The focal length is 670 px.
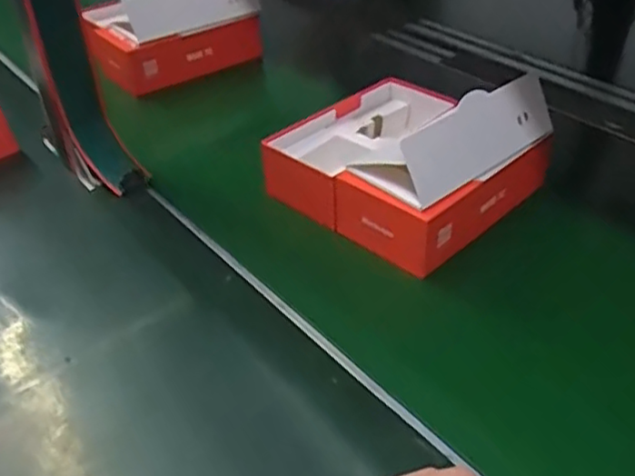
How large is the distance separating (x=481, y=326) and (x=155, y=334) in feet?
2.228

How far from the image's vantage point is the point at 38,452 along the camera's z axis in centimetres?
39.6

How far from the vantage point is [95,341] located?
1.539 ft

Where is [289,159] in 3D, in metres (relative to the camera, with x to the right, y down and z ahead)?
(-0.025, -0.069, 0.581)

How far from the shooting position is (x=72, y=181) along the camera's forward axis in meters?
0.632

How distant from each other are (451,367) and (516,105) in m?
0.553

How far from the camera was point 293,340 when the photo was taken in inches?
17.29

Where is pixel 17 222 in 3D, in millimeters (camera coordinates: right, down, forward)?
(-272, -14, 604)

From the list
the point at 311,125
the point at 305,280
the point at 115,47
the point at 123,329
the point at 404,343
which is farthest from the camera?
the point at 404,343

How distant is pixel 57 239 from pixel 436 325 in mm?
599

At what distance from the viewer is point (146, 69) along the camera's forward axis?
79.9 centimetres

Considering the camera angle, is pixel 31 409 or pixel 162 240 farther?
pixel 162 240

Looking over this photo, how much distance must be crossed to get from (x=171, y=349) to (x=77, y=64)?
29.0 cm

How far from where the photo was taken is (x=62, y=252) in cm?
57.5

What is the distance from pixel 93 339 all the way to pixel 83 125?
0.244 metres

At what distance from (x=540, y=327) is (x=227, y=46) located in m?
0.647

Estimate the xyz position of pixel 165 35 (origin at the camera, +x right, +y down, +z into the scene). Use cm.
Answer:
(-18.0, -24.0, 79.0)

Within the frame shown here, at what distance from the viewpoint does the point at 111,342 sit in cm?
46.7

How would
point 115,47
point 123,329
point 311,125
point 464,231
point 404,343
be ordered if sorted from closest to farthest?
point 123,329 → point 464,231 → point 311,125 → point 115,47 → point 404,343

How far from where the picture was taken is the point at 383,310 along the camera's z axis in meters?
0.961

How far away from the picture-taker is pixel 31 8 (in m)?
0.571

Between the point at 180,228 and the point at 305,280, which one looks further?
the point at 305,280

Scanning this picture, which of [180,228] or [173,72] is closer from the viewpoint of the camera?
[180,228]
